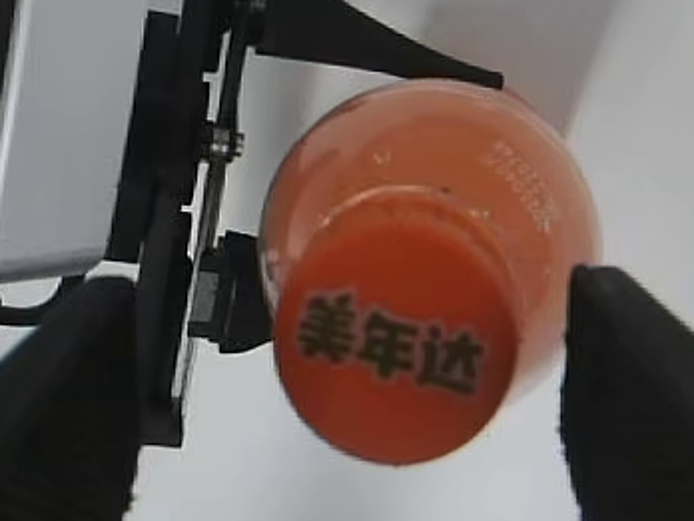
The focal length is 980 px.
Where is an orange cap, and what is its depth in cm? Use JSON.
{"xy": [393, 328], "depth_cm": 11.2}
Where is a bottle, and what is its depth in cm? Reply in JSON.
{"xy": [429, 222], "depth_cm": 11.4}
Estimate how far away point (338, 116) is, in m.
0.175
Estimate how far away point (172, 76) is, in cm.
23.5
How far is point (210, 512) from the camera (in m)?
0.370
